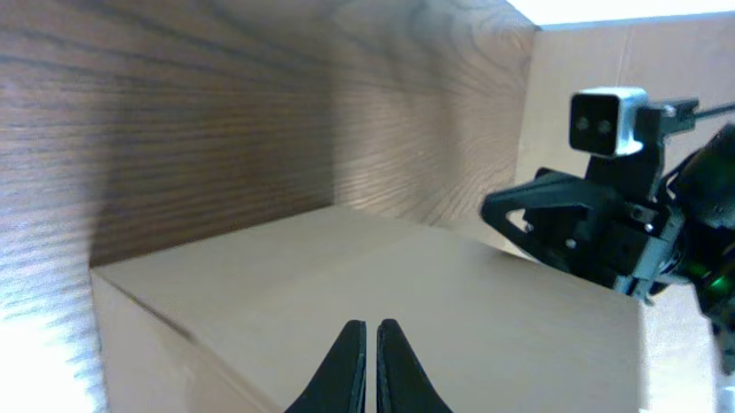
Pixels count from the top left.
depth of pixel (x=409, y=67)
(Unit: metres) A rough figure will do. Roughly 0.41 metres.
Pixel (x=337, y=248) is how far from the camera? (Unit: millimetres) Roughly 229 millimetres.
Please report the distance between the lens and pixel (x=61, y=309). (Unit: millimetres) Roughly 178 millimetres.
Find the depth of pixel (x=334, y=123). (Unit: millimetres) Roughly 321 millimetres.
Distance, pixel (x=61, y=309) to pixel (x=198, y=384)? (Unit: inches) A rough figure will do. Roughly 4 inches.
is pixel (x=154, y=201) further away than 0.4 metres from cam No.
